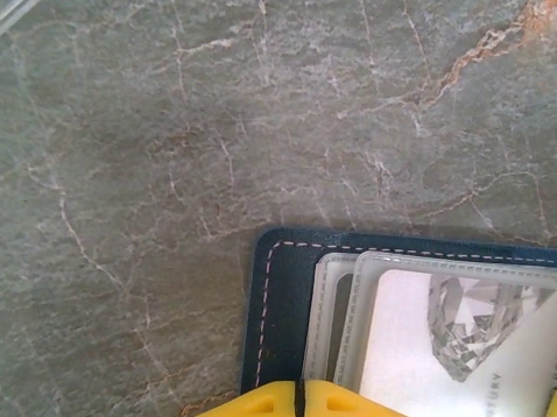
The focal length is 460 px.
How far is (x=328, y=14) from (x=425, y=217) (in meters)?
0.05

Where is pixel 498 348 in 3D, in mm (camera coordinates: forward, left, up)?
(97, -48, -31)

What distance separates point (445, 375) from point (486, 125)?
55 millimetres

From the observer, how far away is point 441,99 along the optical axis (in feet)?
0.32

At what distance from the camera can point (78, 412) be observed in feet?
0.29

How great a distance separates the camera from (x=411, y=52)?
0.307 ft

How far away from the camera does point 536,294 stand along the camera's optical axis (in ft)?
0.32

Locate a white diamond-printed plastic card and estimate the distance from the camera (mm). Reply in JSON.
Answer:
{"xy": [476, 340], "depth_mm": 96}

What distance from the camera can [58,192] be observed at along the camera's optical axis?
82 mm

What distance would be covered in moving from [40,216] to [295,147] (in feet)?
0.16

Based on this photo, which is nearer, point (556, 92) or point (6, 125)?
point (6, 125)

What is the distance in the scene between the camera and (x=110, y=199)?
8.4 cm

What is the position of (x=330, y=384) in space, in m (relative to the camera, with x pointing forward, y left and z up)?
(0.086, -0.010, -0.034)

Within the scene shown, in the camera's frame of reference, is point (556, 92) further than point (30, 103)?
Yes

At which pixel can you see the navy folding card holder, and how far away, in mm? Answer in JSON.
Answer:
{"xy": [276, 305], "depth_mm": 91}

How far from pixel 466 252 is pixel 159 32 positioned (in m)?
0.08

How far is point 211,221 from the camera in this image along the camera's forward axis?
0.09 metres

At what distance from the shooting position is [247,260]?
91mm
